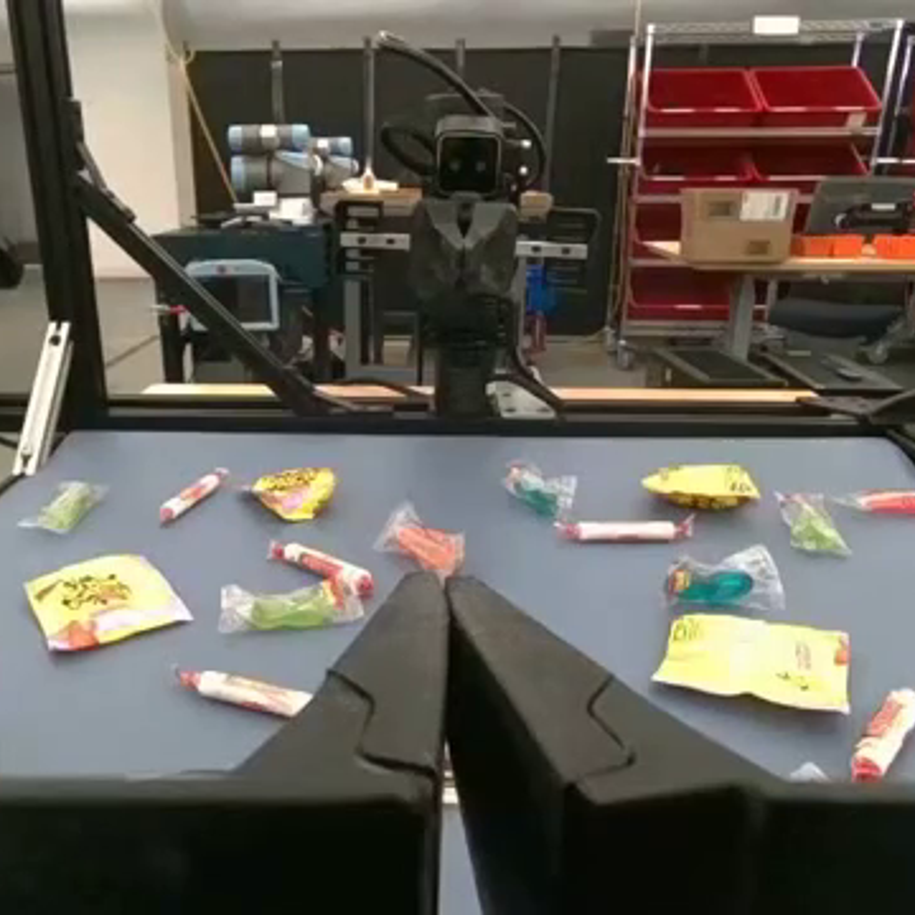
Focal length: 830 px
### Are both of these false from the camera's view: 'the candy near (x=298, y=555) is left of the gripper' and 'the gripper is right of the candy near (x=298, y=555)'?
no

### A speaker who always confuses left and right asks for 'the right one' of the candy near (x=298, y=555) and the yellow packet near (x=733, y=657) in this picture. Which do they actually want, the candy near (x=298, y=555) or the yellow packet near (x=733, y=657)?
the candy

